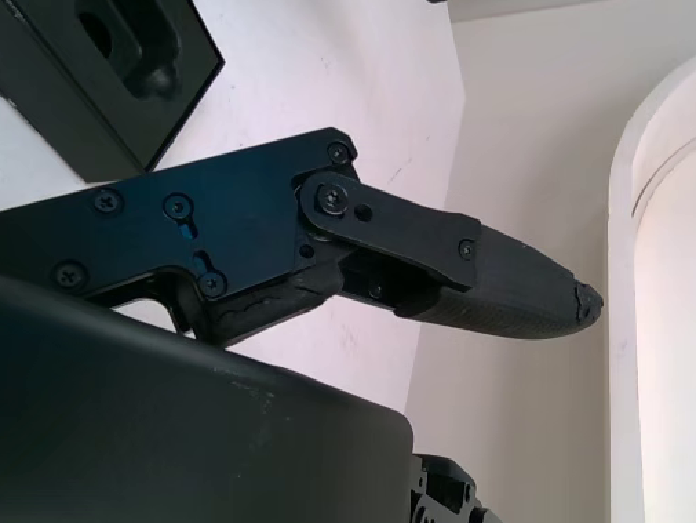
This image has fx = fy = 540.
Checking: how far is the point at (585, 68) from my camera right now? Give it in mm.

Approx. 1236 millimetres

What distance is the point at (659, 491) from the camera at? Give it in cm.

Approx. 69.3 centimetres

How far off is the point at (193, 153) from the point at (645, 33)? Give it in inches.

Approx. 50.3 inches

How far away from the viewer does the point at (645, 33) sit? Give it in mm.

Approx. 1227 millimetres

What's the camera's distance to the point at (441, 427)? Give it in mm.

Approx. 846 millimetres

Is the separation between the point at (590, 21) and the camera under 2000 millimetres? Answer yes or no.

Yes

